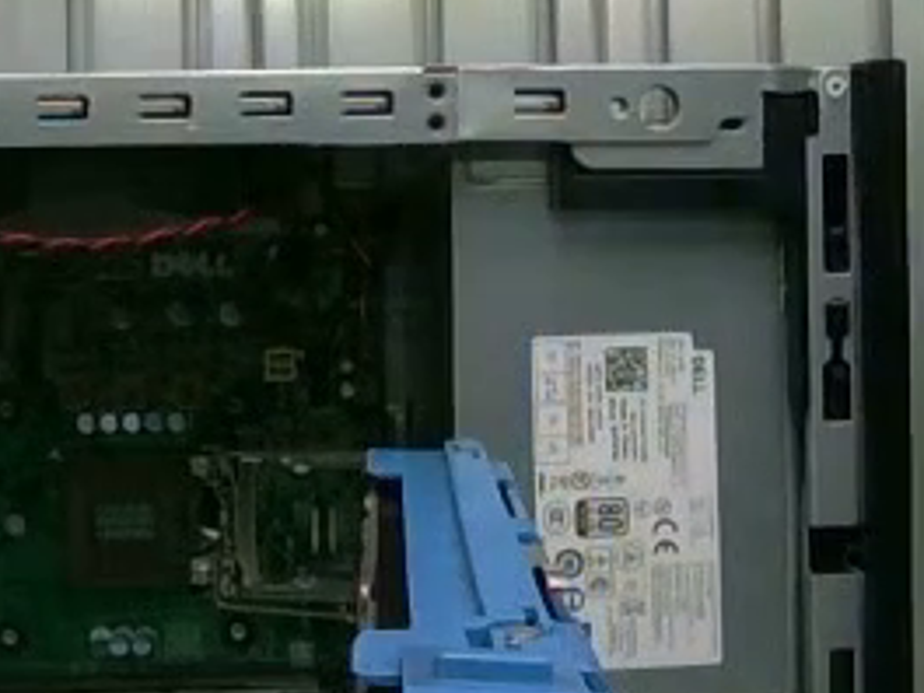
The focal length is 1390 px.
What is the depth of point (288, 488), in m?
0.455
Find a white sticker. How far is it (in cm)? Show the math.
Pixel: (621, 400)
Edges: (621, 338), (632, 667)
Size in pixels = √((632 − 621)² + (667 − 338)²) = 329 px
Real size ≈ 7.6 cm
Distance = focal length × real size / size in pixels = 1390 × 7.6 / 329 = 32.1 cm
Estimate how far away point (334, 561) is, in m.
0.454
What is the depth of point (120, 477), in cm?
45.4
